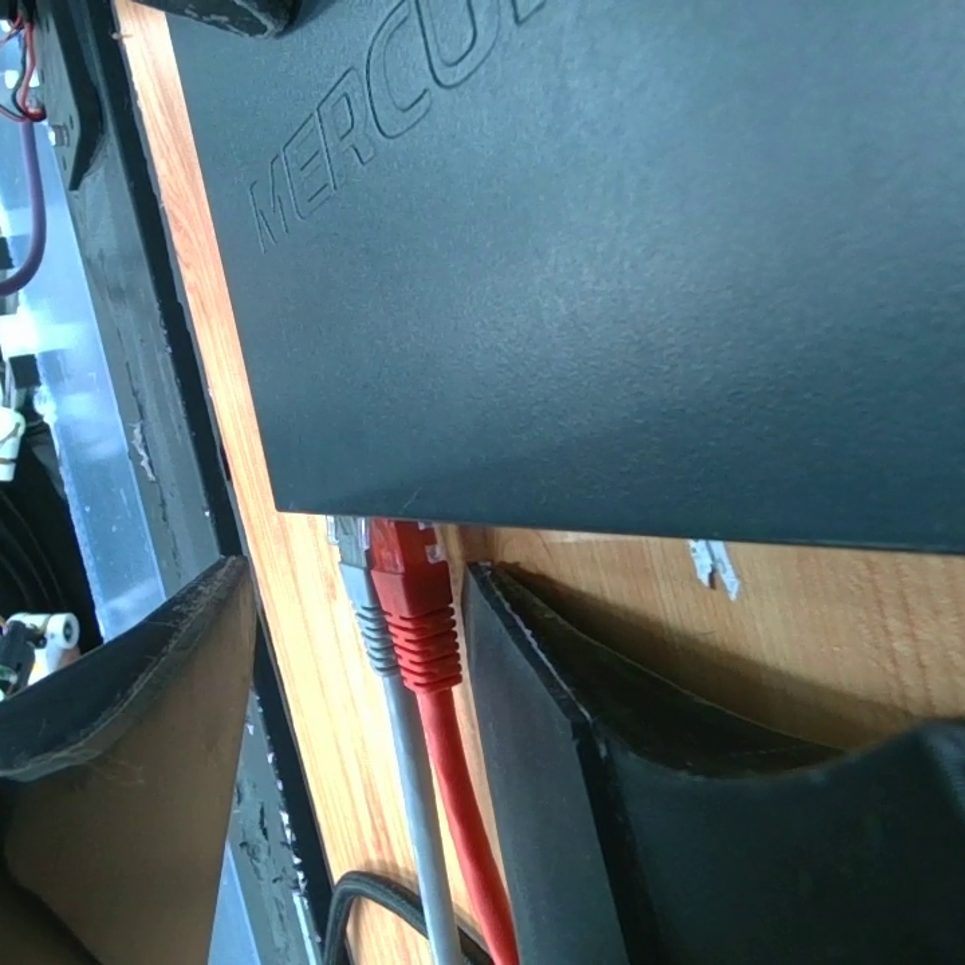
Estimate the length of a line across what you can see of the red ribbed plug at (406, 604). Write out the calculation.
Actual span ≈ 1.2 cm
Endpoints: (382, 609), (452, 597)
Span in the image = sqrt((452 - 382)^2 + (609 - 597)^2) = 71 px
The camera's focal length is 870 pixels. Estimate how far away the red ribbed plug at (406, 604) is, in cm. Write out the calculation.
Distance from the camera = focal length * actual span / span in the image = 870 * 1.2 / 71 = 14.7 cm
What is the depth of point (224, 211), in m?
0.156
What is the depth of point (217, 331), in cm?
27.0
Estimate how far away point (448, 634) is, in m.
0.147
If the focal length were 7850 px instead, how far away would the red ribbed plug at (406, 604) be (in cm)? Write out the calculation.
Distance from the camera = focal length * actual span / span in the image = 7850 * 1.2 / 71 = 132.7 cm
